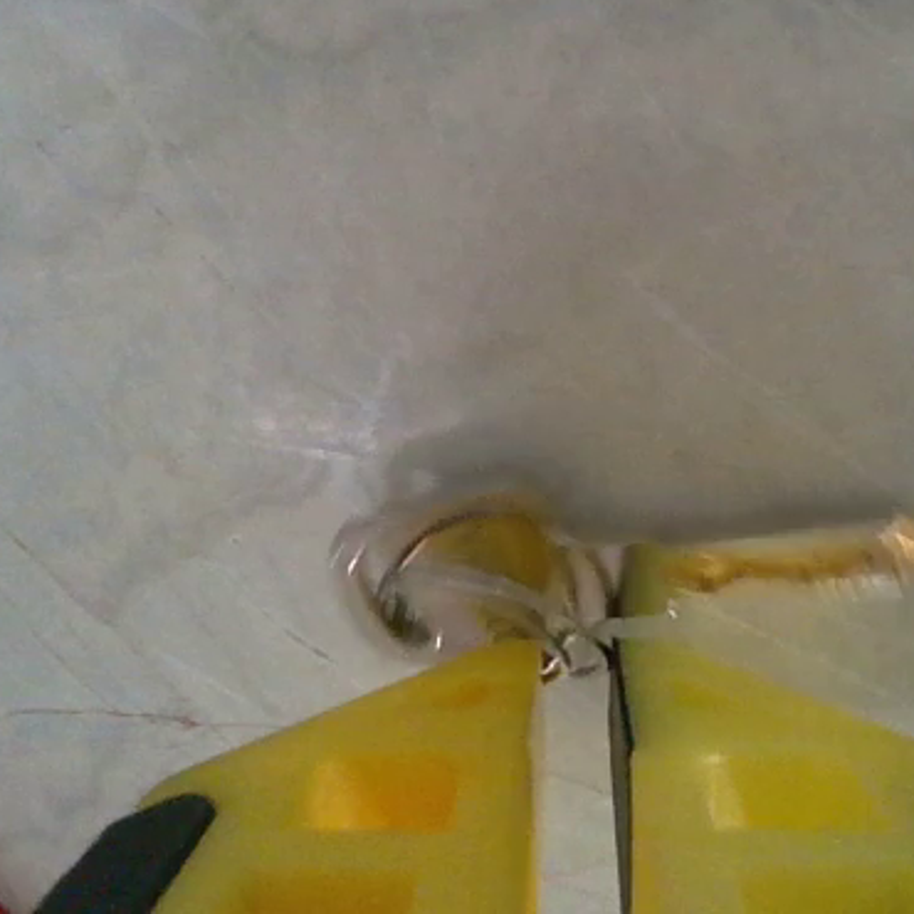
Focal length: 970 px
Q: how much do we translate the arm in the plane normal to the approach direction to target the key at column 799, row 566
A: Right by 2.0 centimeters, up by 1.4 centimeters
